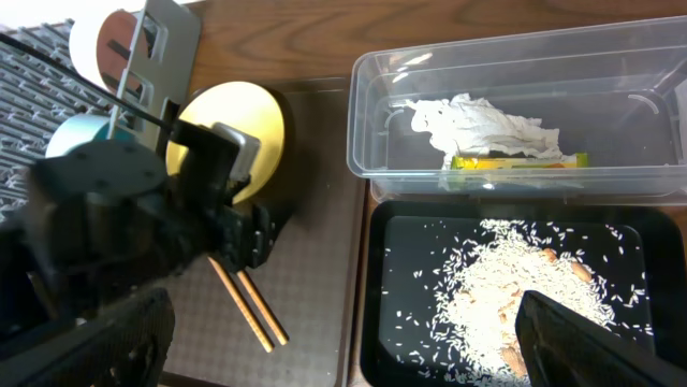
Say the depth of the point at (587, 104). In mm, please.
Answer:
The point at (587, 104) sits about 374 millimetres away.
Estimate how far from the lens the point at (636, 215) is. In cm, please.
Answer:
Looks like 32.7 centimetres.
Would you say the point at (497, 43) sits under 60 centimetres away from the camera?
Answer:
yep
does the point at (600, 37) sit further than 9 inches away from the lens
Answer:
yep
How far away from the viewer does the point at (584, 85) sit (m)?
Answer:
It's roughly 0.374 metres from the lens.
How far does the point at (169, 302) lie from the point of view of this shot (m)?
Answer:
0.099 metres, roughly.
